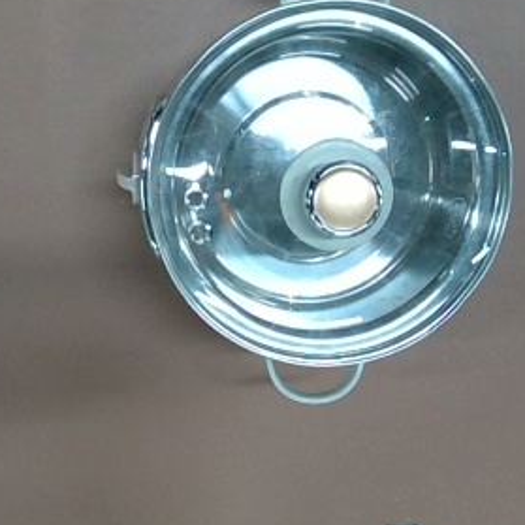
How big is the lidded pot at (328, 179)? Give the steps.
True size ≈ 24.9 cm
Edge pixels: (196, 313), (463, 50)
Size in the image = √((463 - 196)² + (313 - 50)²) = 375 px
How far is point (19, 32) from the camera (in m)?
0.577
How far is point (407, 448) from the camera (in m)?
0.653
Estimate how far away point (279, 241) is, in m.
0.564
